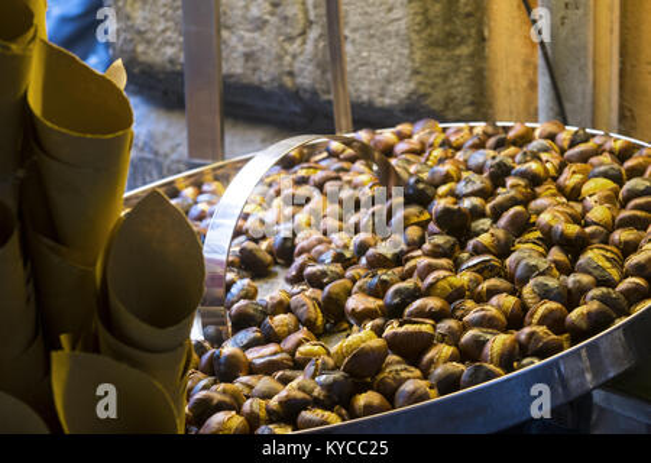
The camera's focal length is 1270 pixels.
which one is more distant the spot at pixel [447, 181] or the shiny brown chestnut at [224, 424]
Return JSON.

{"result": "spot at pixel [447, 181]"}

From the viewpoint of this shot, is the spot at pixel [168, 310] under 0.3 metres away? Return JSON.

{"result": false}

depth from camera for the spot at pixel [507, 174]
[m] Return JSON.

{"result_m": 1.3}

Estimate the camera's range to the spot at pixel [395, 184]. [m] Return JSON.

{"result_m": 1.2}

